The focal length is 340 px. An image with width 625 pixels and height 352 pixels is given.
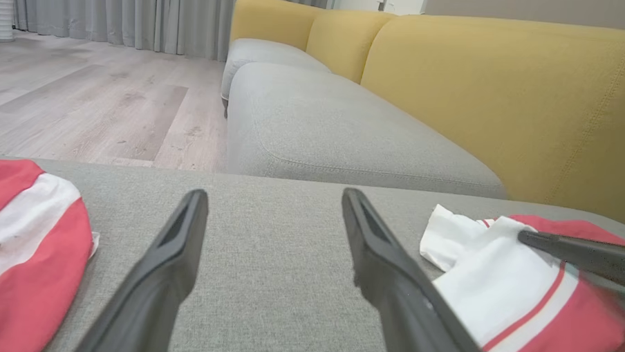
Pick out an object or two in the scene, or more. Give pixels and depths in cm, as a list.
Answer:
- garment [494,283]: 26.1 cm

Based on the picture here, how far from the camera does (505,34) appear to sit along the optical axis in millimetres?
925

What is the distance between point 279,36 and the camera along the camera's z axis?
8.642ft

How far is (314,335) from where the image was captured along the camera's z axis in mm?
216

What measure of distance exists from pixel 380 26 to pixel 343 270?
1590mm

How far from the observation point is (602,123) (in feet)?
2.242

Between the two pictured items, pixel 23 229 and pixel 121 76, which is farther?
pixel 121 76

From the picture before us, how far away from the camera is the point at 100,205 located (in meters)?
0.283

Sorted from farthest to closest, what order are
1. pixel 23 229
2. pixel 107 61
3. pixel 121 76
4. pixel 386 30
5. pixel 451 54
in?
1. pixel 107 61
2. pixel 121 76
3. pixel 386 30
4. pixel 451 54
5. pixel 23 229

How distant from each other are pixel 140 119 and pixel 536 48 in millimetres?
1476

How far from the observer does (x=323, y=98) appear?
0.954 m

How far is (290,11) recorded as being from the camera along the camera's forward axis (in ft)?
8.436

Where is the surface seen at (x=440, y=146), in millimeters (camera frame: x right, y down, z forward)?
(293, -69, 821)

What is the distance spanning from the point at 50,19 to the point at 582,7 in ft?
12.614

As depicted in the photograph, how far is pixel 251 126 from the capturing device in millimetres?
755

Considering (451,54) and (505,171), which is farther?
(451,54)

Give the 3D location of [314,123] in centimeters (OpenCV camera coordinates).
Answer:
(0.4, -11.4, 73.7)

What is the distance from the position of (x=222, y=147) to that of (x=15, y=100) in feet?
3.255
